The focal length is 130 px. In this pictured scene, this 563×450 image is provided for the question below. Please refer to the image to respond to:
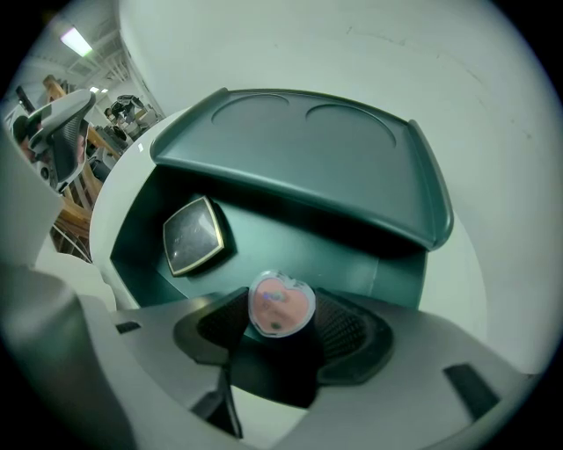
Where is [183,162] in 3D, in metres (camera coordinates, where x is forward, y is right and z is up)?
(0.087, -0.078, 0.049)

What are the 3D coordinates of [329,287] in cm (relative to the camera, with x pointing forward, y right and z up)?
(10.3, 4.1, -5.5)

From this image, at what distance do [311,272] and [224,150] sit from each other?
0.119 meters

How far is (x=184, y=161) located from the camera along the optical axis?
86 millimetres

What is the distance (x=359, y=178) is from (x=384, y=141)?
0.192 feet

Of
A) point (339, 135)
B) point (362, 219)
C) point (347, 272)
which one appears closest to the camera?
point (362, 219)

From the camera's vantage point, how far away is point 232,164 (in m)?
0.079

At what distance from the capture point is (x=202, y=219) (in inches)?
4.47

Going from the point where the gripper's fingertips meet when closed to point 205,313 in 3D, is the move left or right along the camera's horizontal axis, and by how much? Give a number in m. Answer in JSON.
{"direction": "left", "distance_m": 0.029}

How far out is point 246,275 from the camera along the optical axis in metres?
0.113

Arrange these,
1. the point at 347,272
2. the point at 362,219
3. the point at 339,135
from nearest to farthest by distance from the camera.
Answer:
the point at 362,219
the point at 339,135
the point at 347,272

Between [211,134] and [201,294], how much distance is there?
150 millimetres

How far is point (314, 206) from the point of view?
2.76 inches

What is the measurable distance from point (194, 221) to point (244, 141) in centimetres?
8.5

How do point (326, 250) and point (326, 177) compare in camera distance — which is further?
point (326, 250)

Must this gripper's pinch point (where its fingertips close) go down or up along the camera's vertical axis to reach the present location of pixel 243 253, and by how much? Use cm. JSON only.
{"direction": "up", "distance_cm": 2.5}

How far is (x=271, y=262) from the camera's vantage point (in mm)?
115

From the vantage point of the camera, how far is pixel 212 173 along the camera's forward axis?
82 mm

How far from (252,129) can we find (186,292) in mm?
165

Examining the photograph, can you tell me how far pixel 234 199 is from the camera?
0.453ft

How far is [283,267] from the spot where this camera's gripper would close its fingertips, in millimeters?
18

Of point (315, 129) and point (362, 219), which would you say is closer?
point (362, 219)

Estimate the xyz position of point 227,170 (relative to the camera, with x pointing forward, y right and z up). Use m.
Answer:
(0.078, -0.034, 0.034)

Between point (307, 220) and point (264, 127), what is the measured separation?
89 millimetres

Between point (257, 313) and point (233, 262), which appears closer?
point (257, 313)

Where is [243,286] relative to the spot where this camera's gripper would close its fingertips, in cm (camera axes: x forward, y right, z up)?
(0.5, -2.7, -0.4)

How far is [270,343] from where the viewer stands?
0.092 meters
